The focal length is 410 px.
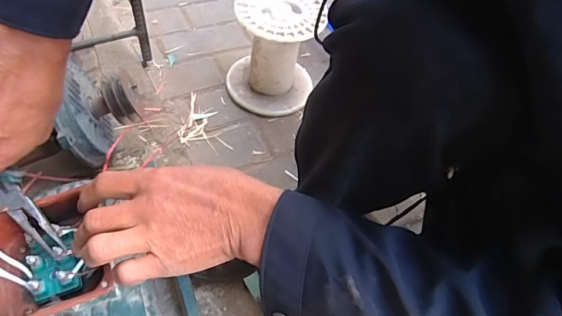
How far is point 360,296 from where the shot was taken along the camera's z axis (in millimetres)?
275

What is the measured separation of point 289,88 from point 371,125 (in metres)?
0.818

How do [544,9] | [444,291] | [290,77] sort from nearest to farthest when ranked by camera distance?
1. [544,9]
2. [444,291]
3. [290,77]

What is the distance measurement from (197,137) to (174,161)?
268 millimetres

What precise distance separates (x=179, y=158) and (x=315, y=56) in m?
0.628

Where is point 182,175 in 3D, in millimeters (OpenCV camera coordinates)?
(-78, 14, 324)

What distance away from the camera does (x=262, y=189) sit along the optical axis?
1.052 feet

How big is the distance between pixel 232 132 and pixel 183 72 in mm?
246

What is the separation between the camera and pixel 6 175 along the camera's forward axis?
1.075 ft

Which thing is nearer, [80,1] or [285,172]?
[80,1]

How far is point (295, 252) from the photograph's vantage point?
295mm

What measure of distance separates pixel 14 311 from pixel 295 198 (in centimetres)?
26.6

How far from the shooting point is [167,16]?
3.994 ft

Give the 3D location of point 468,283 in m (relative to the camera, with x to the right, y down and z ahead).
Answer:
(0.116, 0.078, 0.269)

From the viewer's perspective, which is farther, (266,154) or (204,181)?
(266,154)

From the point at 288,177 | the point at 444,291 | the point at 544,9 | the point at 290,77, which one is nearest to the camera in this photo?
the point at 544,9

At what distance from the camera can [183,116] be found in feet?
3.260

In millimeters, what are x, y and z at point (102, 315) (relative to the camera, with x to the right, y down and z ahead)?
(-158, 139, 359)

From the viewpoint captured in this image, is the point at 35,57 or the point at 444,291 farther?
the point at 35,57

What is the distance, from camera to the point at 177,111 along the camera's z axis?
3.271 ft

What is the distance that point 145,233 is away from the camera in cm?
30.2

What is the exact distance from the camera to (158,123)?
72.7cm

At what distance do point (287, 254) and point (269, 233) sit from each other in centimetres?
1.9
